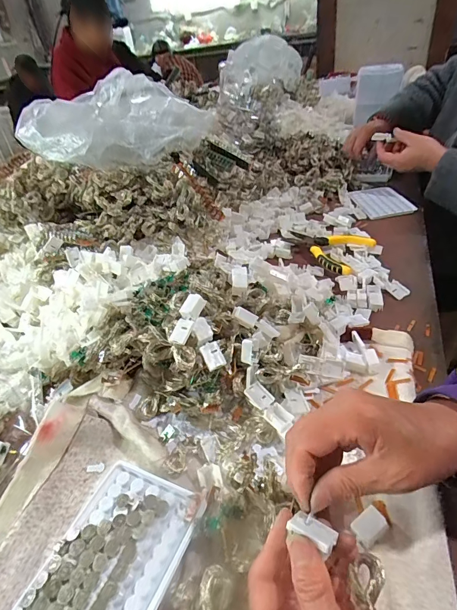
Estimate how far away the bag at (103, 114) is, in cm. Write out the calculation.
Edges: (15, 137), (215, 119)
True size ≈ 39.6 cm
Apparent size = sqrt((215 - 15)^2 + (137 - 119)^2) = 201 px
Focal length ≈ 370 px
Depth = focal length * true size / apparent size = 370 * 39.6 / 201 = 72.9 cm
